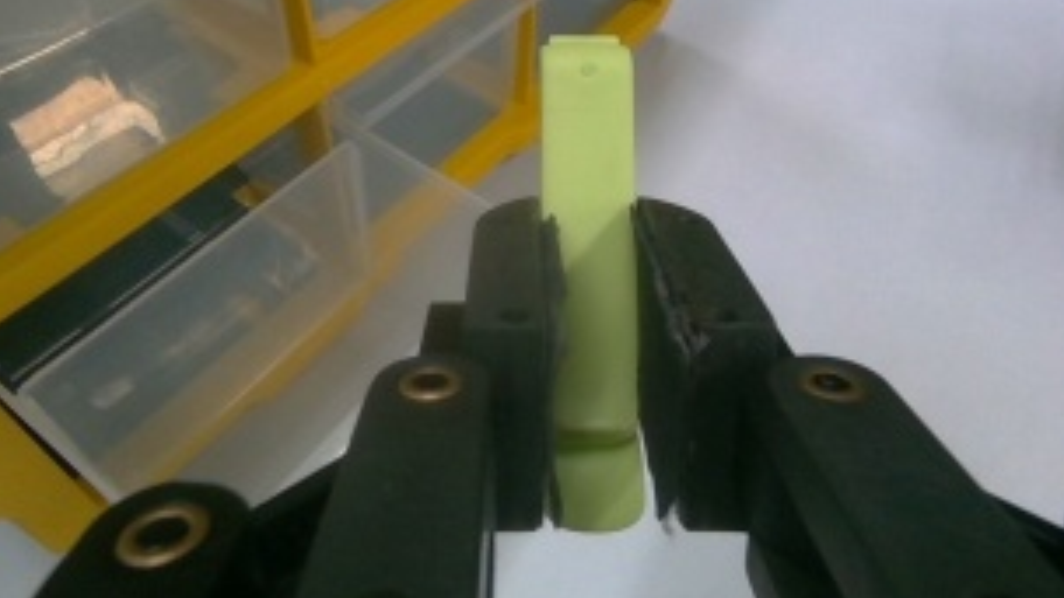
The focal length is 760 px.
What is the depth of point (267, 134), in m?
0.226
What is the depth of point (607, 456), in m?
0.084
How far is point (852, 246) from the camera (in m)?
0.354
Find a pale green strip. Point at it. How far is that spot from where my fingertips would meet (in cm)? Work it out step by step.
Where the fingertips would meet: at (583, 260), depth ≈ 11.2 cm
Pale green strip: at (589, 232), depth ≈ 8.9 cm
Forward = object depth - fingertip depth = 8.9 - 11.2 = -2.3 cm
Right of the fingertips ≈ -0.1 cm
Down from the fingertips ≈ -0.5 cm
Distance = √(forward² + right² + down²) = √((-2.3)² + (-0.1)² + (-0.5)²) = 2.4 cm
